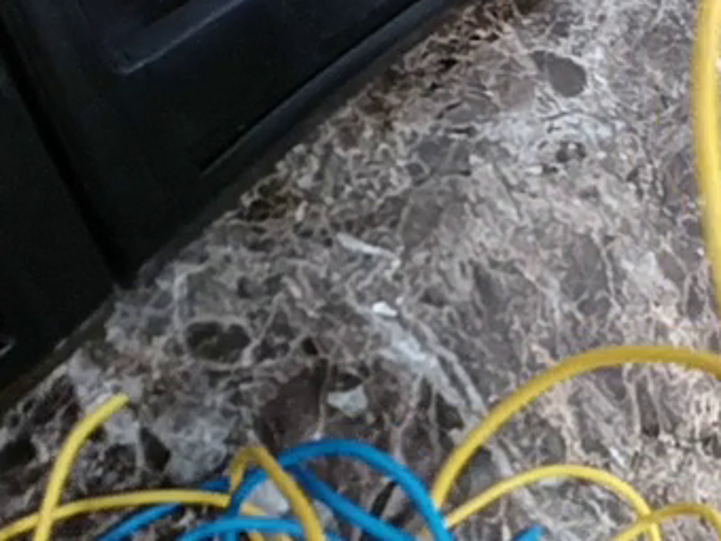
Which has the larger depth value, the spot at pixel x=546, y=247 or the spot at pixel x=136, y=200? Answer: The spot at pixel x=546, y=247
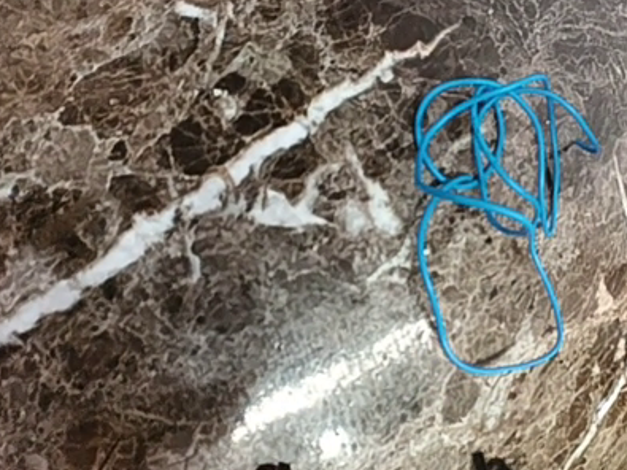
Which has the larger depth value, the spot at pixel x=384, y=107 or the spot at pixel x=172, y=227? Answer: The spot at pixel x=384, y=107
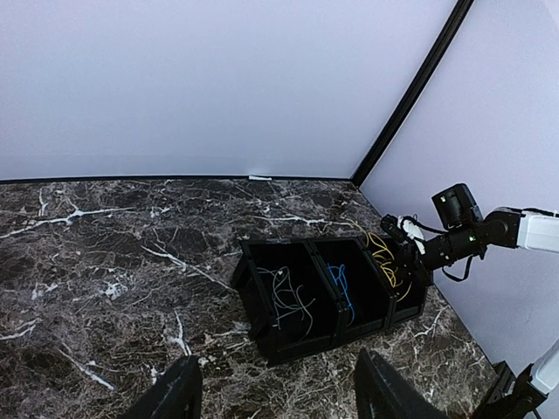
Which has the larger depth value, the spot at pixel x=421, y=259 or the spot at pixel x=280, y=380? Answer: The spot at pixel x=421, y=259
